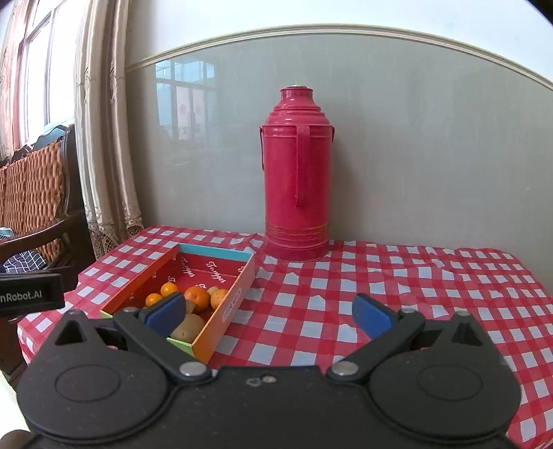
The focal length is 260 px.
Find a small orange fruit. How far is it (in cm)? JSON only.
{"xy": [198, 295], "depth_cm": 39.1}
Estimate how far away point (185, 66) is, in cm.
60.0
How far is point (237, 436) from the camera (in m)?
0.036
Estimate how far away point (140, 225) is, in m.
0.784
